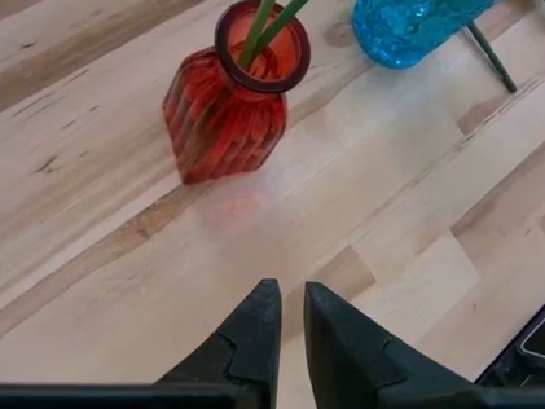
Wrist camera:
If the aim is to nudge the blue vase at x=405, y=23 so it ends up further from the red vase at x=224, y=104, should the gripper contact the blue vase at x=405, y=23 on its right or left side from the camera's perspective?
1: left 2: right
1

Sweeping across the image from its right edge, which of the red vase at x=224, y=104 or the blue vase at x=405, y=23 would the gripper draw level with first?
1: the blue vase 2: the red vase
1

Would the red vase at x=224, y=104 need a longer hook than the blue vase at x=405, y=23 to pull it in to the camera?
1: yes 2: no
2

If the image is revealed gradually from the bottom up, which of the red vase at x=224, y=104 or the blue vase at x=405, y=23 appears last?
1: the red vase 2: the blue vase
2

